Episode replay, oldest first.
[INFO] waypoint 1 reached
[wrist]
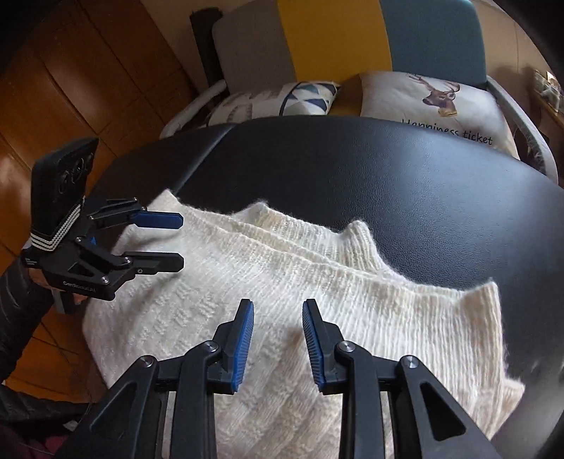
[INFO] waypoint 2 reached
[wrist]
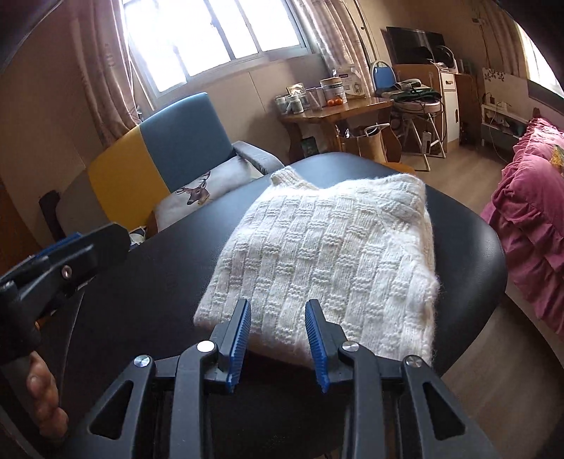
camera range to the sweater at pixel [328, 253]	20.0 centimeters
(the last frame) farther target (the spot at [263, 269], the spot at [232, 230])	the spot at [232, 230]
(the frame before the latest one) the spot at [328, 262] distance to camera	17.3 centimeters
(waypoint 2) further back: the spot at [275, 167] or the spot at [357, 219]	the spot at [275, 167]
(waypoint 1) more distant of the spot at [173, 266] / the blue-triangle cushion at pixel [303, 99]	the blue-triangle cushion at pixel [303, 99]
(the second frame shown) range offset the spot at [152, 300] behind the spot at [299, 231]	11.8 centimeters
